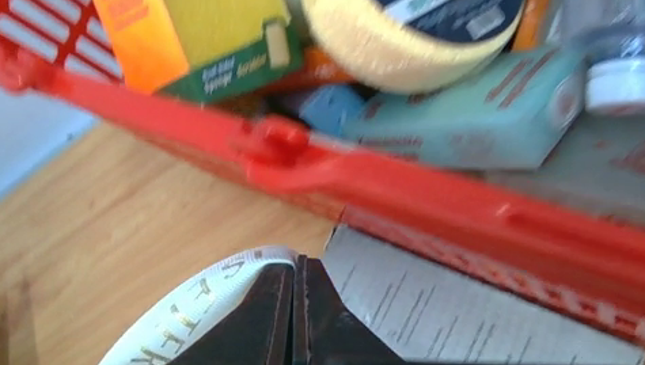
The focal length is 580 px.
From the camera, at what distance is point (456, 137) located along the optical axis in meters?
0.28

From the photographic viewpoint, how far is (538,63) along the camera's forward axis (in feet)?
0.88

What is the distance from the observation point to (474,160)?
27.6 cm

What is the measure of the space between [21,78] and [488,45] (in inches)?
8.23

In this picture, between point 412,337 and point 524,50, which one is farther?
point 412,337

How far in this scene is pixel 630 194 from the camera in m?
0.25

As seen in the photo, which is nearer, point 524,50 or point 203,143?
point 203,143

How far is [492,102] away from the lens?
0.27 meters

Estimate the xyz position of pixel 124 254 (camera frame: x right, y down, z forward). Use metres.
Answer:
(-0.181, 0.066, 0.521)

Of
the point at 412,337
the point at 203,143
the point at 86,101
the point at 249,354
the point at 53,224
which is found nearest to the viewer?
the point at 249,354

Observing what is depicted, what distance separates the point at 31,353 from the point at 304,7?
0.43 m

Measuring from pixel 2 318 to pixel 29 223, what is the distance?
104mm

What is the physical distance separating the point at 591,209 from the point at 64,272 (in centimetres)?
47.5

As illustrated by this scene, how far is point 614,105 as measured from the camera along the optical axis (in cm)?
23.9

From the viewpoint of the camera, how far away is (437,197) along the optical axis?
5.21 inches

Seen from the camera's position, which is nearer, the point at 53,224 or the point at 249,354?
the point at 249,354

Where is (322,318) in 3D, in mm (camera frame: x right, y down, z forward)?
(0, 23, 100)

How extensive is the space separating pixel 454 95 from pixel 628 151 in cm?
8.0

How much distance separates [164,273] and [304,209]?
13.9cm

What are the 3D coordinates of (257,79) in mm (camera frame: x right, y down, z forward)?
(-33, -52, 293)

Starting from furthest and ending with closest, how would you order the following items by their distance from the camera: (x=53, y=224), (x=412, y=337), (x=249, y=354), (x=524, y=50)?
(x=53, y=224)
(x=412, y=337)
(x=524, y=50)
(x=249, y=354)

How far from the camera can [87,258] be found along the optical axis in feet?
1.78

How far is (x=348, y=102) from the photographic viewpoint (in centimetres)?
33.3
